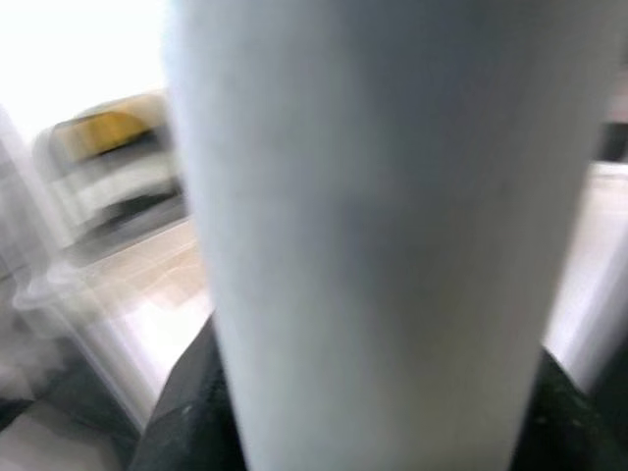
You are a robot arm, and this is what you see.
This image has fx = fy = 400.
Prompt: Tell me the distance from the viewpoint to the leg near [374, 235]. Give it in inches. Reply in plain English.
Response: The leg near [374, 235] lies at roughly 1.8in from the camera.

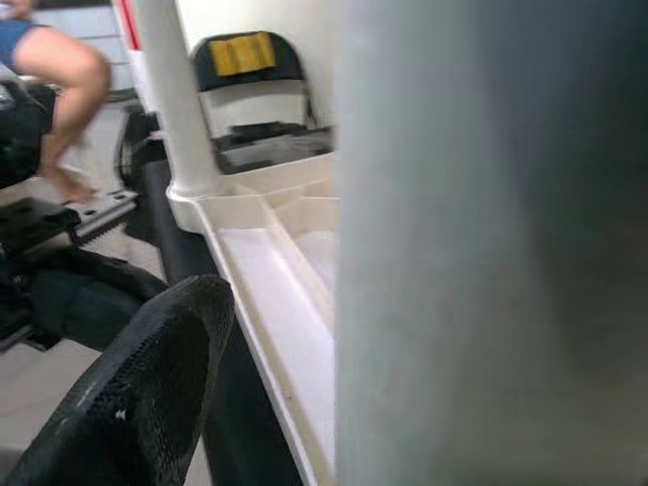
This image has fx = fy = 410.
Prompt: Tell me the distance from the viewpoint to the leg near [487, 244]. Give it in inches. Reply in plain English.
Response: The leg near [487, 244] lies at roughly 2.1in from the camera.

